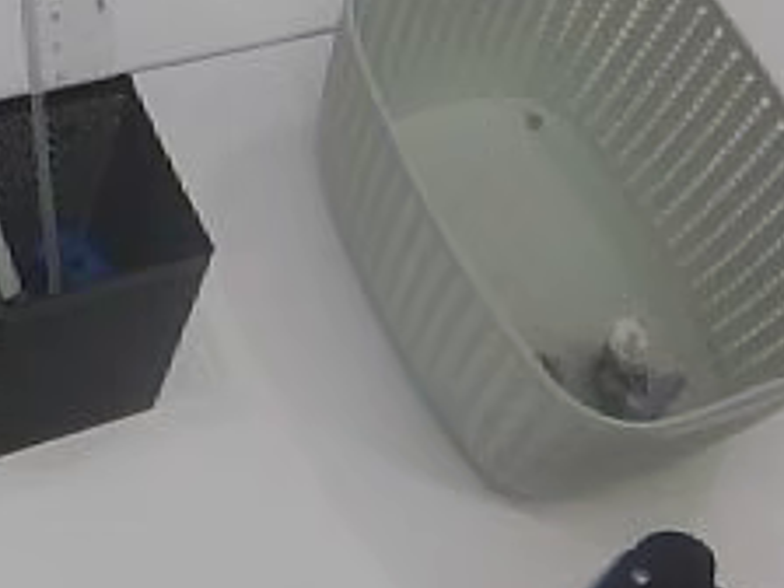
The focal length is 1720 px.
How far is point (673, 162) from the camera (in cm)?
71.5
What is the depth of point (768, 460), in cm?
70.5
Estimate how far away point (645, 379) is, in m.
0.67
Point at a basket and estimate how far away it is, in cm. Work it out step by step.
Pixel: (565, 152)
Edges: (367, 291), (772, 83)
Apparent size = √((772 − 367)² + (291 − 83)²) = 455 px
Physical size ≈ 17.8 cm
Depth = focal length × physical size ÷ apparent size = 1720 × 17.8 ÷ 455 = 67.3 cm
